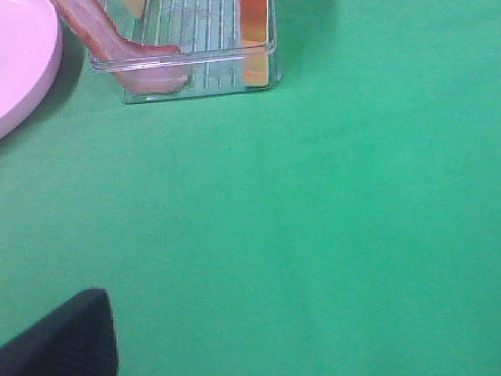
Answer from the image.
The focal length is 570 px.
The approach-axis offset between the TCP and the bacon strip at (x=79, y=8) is 30.4 cm.
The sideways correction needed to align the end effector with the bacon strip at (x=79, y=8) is 15.0 cm to the left.
